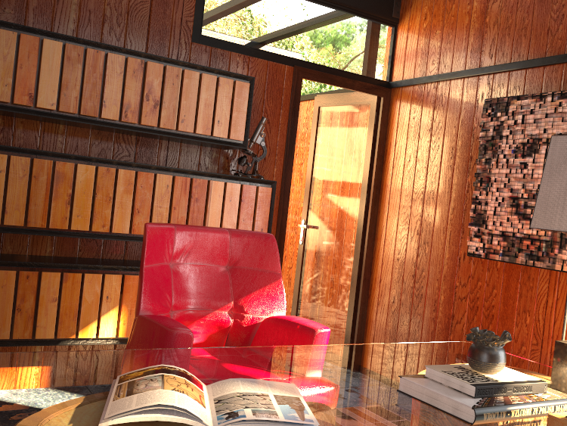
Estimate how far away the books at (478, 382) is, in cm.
174.1
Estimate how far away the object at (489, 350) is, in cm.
175.7
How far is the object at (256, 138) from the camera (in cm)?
375.4
